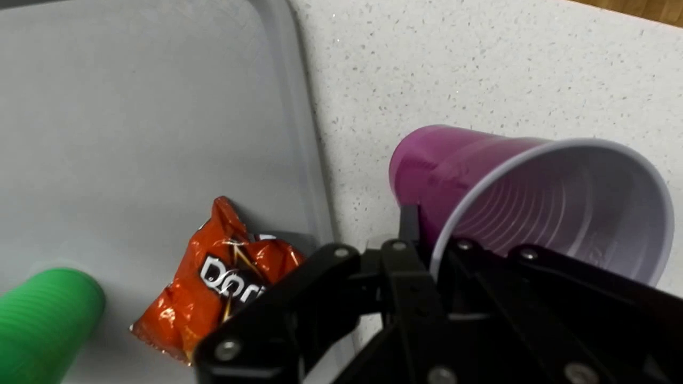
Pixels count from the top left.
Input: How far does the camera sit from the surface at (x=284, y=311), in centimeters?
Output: It's roughly 9.8 centimeters from the lens.
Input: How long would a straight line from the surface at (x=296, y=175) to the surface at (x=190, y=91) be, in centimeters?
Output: The distance is about 9.3 centimeters.
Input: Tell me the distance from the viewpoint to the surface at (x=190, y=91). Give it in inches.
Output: Close to 10.5 inches.
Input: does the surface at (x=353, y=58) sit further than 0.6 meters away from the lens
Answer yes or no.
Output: no
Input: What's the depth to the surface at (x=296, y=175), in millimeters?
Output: 292 millimeters, roughly.
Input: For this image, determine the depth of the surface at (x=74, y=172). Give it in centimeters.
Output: The camera is 28.0 centimeters from the surface at (x=74, y=172).
